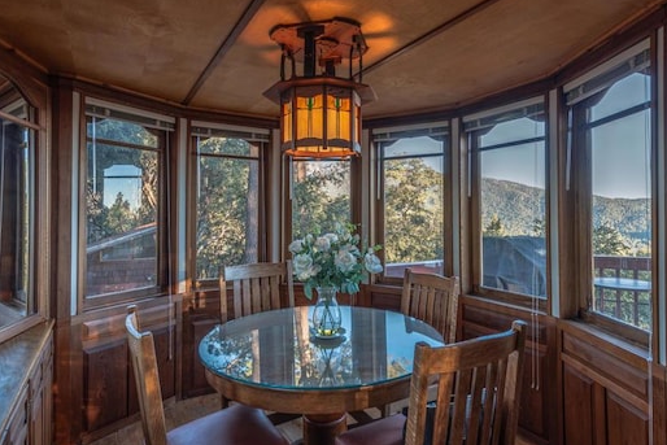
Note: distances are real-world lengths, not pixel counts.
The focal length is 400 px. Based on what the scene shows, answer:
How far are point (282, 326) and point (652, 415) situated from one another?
1.82 meters

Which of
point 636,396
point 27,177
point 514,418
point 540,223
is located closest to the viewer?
point 514,418

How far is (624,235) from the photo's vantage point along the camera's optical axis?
2.13m

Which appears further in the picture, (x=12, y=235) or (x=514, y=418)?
(x=12, y=235)

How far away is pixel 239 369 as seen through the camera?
172cm

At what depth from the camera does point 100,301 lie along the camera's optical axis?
9.17ft

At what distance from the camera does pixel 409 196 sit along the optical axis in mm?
3538

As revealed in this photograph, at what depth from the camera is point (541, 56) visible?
2.29 metres

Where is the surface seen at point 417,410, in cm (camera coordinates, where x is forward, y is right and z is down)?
(130, 27, 61)

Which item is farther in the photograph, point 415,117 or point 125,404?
point 415,117

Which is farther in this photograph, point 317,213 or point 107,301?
point 317,213

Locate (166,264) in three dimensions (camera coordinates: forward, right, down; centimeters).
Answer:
(321, -134, 33)

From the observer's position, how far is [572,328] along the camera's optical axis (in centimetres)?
236

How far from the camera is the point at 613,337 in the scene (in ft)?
6.84

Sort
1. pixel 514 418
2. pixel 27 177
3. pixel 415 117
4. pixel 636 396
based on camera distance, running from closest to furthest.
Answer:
pixel 514 418, pixel 636 396, pixel 27 177, pixel 415 117

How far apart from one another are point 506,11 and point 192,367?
3228 millimetres

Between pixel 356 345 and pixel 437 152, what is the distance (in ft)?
6.59

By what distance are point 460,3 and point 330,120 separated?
2.40ft

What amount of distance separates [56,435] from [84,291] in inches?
34.3

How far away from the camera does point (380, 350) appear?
1942 millimetres

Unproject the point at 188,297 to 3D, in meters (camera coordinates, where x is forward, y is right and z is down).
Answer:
(3.25, -1.18, 0.61)

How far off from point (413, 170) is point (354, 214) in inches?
25.6

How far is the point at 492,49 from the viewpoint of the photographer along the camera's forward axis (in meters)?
2.19
